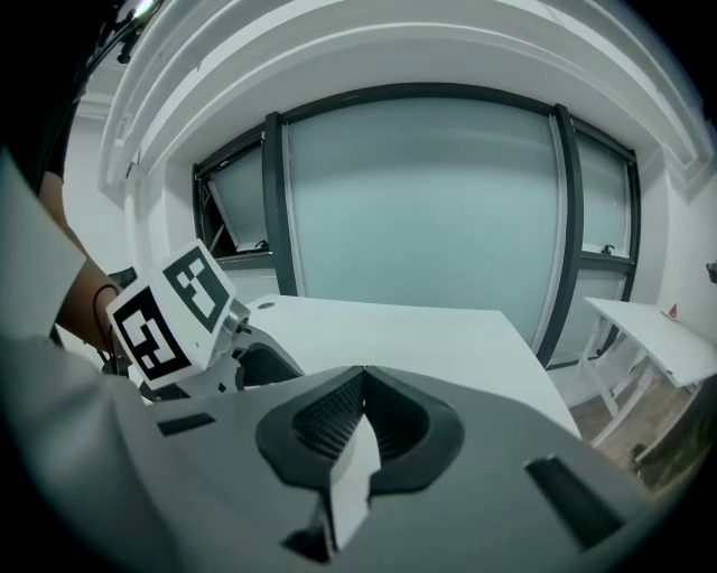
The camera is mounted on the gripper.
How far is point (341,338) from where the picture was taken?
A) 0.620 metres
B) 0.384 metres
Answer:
B
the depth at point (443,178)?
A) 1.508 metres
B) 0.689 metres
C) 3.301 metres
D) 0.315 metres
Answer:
B
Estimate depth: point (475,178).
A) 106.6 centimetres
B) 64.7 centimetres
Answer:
B
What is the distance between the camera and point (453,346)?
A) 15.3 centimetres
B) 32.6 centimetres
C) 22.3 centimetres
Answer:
B
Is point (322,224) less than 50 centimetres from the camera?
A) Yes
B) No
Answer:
B
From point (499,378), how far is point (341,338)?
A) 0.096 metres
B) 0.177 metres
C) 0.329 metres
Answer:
C
